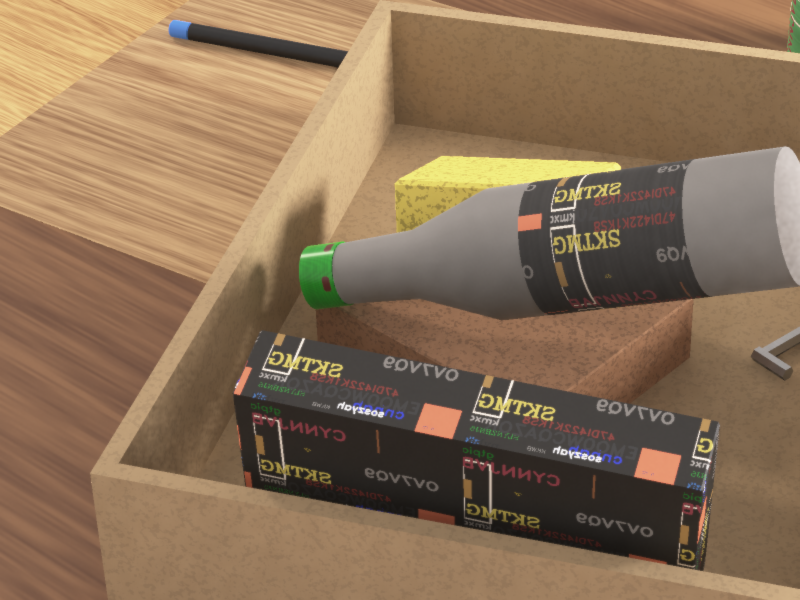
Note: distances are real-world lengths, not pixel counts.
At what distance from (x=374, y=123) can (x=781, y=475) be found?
12.79 inches

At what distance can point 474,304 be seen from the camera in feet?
3.344

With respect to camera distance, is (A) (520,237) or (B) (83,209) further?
(B) (83,209)

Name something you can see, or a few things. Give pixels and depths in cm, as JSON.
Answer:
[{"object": "bottle", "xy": [584, 242], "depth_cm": 98.4}, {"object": "pen", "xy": [257, 43], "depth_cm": 133.5}]

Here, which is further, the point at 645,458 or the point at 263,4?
the point at 263,4

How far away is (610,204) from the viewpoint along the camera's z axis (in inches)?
38.65

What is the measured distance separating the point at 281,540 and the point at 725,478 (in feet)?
0.726

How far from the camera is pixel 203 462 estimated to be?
1.042 m

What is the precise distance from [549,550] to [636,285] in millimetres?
147

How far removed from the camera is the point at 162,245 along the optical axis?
1189 mm

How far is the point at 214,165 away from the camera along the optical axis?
1248mm

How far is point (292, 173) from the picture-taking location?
110.4 cm

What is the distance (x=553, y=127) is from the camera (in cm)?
124.2

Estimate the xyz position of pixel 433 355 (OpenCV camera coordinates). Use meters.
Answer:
(0.015, 0.025, 1.045)

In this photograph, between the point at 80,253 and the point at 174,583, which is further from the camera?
the point at 80,253

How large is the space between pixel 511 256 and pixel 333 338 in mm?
128

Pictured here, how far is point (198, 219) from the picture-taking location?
120.7 cm

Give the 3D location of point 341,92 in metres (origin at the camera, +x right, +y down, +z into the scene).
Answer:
(-0.030, -0.105, 1.163)
